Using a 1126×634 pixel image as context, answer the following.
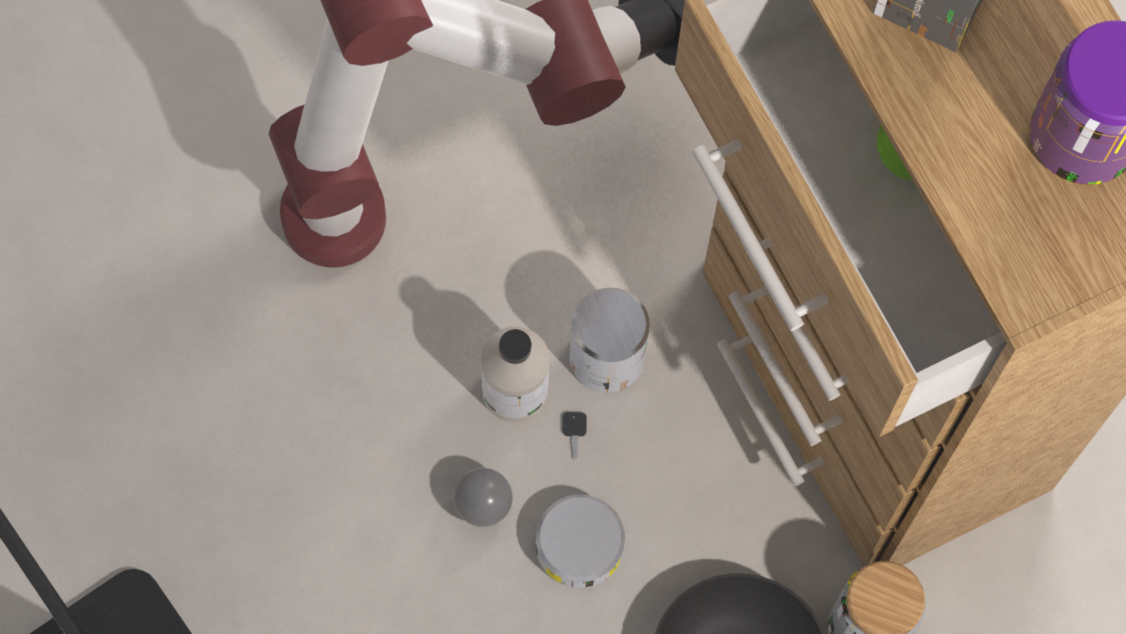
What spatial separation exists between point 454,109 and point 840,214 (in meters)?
0.741

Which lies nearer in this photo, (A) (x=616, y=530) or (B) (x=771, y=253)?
(B) (x=771, y=253)

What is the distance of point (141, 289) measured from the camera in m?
2.652

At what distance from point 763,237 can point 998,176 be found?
47.3 cm

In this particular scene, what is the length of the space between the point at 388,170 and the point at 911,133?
0.873 metres

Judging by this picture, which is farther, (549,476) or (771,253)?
(549,476)

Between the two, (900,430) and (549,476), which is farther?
(549,476)

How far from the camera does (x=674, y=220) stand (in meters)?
2.686

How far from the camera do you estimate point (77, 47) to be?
107.53 inches

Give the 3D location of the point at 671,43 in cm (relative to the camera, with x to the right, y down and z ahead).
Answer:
(9.8, -24.5, 240.3)

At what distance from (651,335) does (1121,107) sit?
2.947 ft

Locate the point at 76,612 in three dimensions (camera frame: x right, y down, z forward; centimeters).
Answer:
(-46.1, 28.0, 254.1)

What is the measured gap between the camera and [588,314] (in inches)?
99.89

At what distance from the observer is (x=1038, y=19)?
196.5 centimetres

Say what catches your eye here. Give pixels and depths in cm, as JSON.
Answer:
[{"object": "jar", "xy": [879, 602], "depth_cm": 242.7}, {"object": "bottle", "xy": [515, 374], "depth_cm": 250.5}]

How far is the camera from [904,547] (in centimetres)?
248.2

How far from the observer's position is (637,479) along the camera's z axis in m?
2.602

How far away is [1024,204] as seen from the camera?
1920mm
